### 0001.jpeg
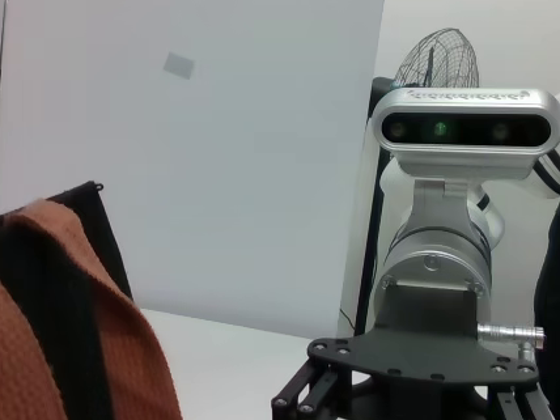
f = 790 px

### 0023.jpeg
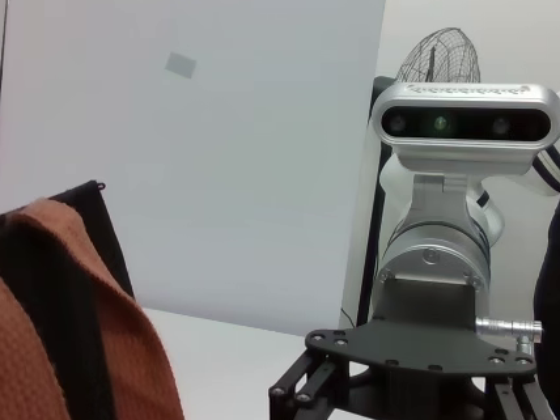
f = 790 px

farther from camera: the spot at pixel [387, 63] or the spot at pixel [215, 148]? The spot at pixel [387, 63].
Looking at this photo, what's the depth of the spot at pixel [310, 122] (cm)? 81.0 cm.
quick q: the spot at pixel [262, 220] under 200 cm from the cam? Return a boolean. True
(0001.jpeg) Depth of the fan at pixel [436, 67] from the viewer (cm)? 220.9 cm.
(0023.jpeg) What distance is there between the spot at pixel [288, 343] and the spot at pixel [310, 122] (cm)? 22.8 cm.
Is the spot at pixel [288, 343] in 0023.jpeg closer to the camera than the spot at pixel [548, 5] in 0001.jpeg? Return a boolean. True
